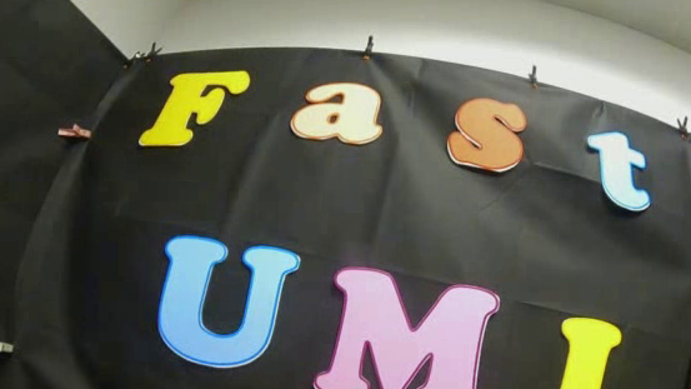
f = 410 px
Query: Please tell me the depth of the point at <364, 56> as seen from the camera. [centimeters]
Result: Approx. 116.3 centimeters.
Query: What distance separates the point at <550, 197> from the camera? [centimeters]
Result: Approx. 86.6 centimeters.
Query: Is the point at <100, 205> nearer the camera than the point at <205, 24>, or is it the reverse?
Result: The point at <100, 205>.
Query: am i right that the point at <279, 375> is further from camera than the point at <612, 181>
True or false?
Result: False.
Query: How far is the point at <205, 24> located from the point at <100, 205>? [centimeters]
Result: Approx. 92.3 centimeters.
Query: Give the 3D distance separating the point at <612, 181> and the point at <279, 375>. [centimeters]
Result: Approx. 93.8 centimeters.
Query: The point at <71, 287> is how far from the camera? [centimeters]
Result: Approx. 90.7 centimeters.
